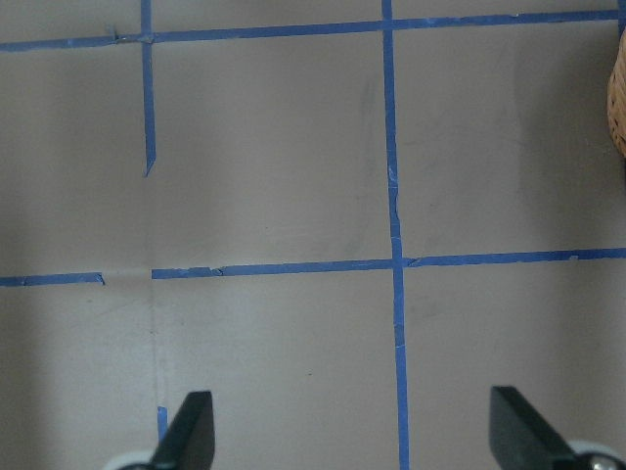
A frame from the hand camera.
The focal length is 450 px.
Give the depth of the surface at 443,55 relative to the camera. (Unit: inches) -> Around 17.9 inches.
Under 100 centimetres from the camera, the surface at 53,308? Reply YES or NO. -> YES
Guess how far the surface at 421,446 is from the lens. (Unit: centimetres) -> Its depth is about 46.4 centimetres.
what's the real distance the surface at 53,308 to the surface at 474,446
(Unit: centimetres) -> That's roughly 45.4 centimetres.
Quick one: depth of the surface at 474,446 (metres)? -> 0.464 metres from the camera.
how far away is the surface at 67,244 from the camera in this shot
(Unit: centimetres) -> Somewhere near 46.4 centimetres.
